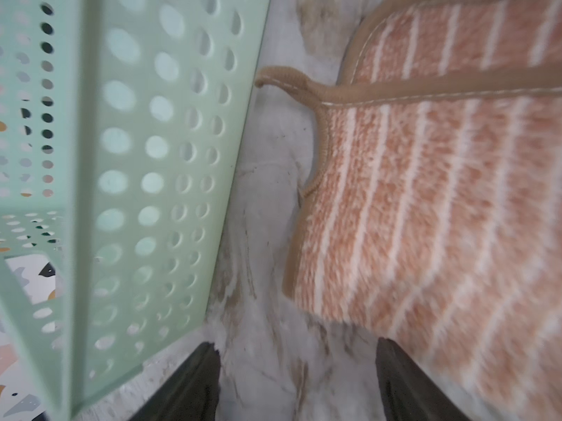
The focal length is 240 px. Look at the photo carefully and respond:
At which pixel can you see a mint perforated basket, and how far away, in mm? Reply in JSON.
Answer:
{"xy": [148, 182], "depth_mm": 98}

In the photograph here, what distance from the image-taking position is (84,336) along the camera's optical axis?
3.86 inches

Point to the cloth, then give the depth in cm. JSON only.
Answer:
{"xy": [476, 218], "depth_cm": 8.3}

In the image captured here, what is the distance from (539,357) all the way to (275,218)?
4.68 inches

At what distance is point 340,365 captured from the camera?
118 mm

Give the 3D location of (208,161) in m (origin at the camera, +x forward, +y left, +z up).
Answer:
(0.119, 0.035, 0.023)

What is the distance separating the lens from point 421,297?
0.10 m

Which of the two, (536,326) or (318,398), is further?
(318,398)

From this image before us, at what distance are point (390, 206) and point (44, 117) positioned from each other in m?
0.32

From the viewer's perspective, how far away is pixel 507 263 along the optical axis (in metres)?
0.08

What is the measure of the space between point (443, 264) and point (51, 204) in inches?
14.04

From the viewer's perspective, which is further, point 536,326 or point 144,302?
point 144,302

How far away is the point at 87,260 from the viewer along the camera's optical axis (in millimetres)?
90

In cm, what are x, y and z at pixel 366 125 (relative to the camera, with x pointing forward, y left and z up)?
(10.2, -3.8, 3.5)

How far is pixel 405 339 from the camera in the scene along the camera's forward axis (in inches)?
3.92

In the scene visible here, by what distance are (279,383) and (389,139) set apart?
5.55 inches

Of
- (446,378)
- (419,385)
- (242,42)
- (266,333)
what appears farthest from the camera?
(266,333)

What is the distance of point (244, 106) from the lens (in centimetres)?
12.7

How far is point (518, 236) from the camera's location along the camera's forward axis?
76mm
